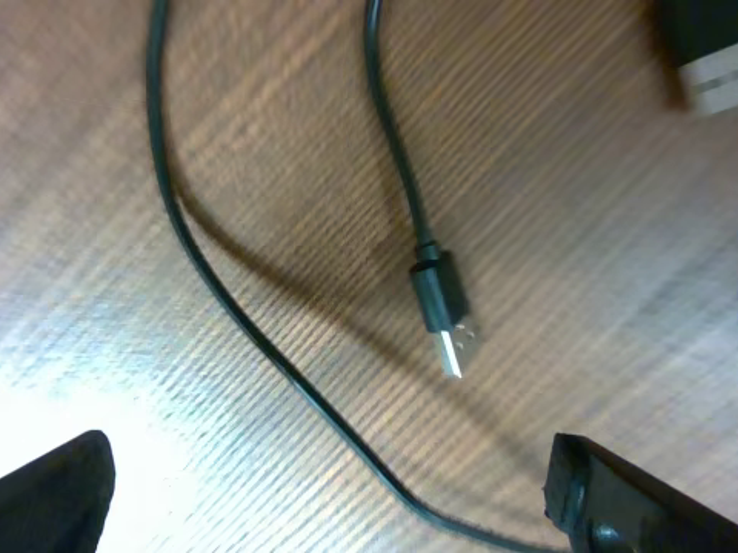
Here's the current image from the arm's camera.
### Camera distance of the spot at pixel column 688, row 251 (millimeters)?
Looks like 129 millimeters.

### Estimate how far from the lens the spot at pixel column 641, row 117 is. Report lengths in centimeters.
12.2 centimeters, roughly.

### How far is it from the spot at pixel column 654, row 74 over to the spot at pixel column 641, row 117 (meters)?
Roughly 0.010 meters.

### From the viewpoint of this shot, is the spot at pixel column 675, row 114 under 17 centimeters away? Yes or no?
yes

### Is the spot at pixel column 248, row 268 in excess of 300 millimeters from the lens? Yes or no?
no

